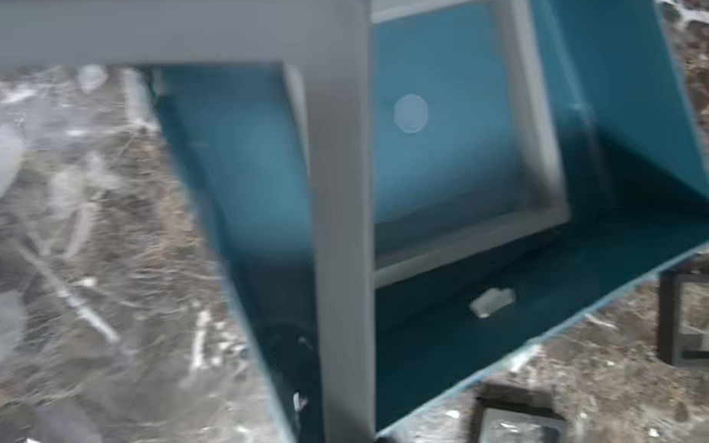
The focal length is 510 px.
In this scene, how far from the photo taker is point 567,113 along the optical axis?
24.4 centimetres

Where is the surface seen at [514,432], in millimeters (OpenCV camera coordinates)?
(125, 152, 410)

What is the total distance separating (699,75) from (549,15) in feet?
0.923

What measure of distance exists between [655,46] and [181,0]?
0.630ft

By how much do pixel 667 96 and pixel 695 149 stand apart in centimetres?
2.2

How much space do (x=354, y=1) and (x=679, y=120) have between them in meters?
0.186

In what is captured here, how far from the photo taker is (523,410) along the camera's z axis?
1.337ft

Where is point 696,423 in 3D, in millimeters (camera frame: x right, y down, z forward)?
(288, 157, 439)

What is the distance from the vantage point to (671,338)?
0.418 meters

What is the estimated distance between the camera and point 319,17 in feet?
0.200

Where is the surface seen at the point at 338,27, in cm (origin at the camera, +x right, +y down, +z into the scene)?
(-0.2, -2.2, 6.1)

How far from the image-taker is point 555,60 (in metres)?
0.239

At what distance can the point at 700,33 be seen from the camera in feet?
1.393

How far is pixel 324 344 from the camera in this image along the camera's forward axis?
0.264 feet

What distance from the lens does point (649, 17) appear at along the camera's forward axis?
186mm

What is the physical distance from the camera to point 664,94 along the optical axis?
19.6cm
